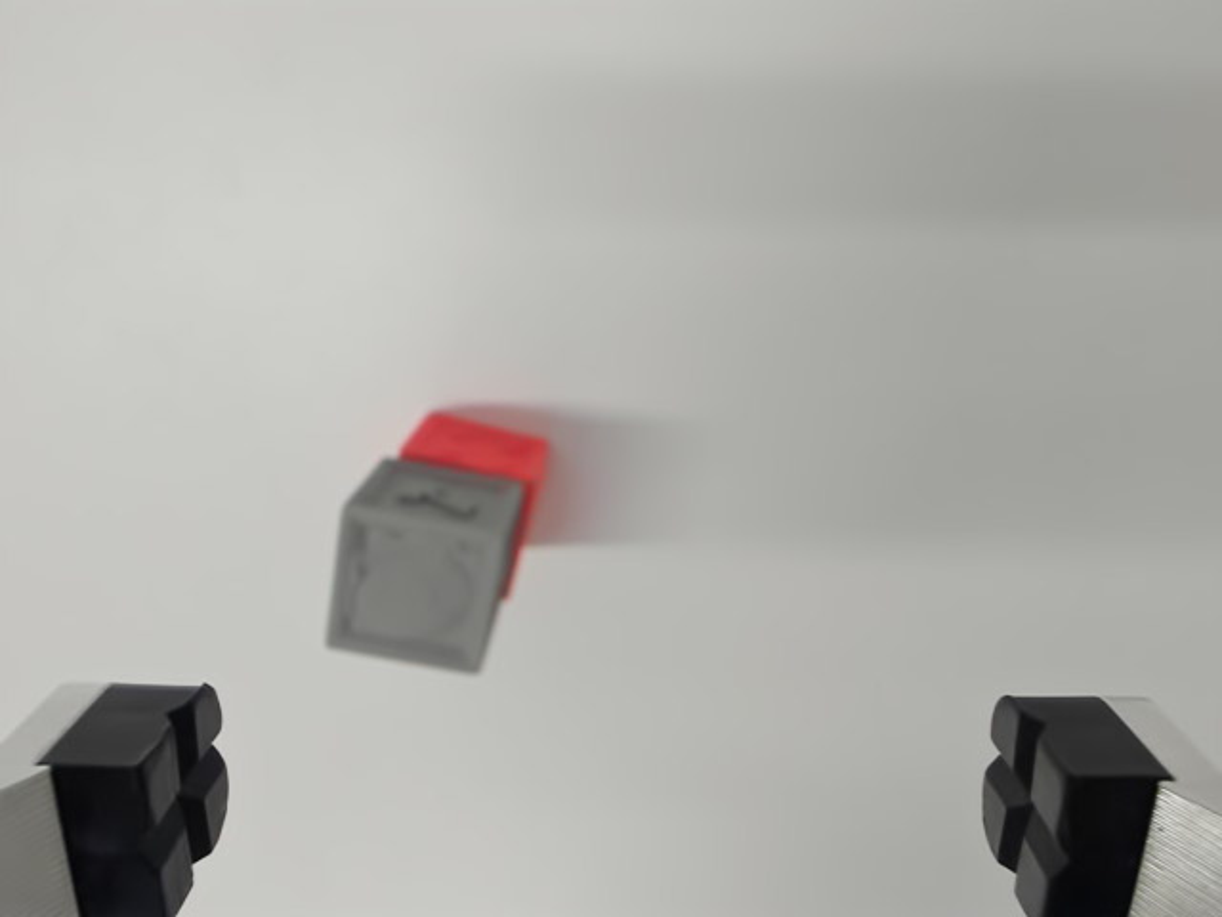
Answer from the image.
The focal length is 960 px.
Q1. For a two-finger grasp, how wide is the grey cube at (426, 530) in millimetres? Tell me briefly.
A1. Best guess: 56 mm.

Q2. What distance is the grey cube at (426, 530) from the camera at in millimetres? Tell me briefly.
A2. About 327 mm from the camera.

